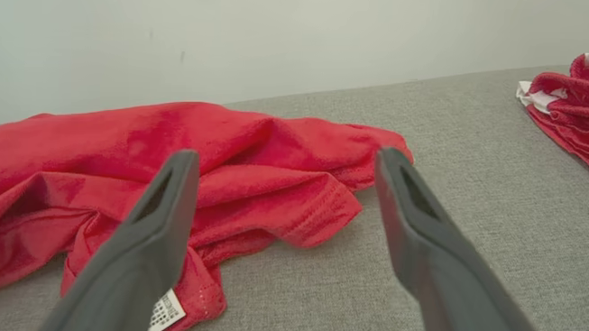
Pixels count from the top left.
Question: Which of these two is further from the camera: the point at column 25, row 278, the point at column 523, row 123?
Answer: point at column 523, row 123

